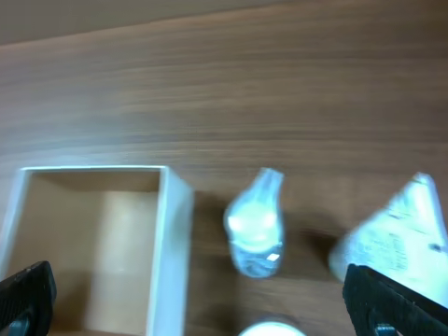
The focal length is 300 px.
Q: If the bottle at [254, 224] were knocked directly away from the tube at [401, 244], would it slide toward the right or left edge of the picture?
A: left
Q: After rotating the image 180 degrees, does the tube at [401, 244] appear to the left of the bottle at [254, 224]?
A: yes
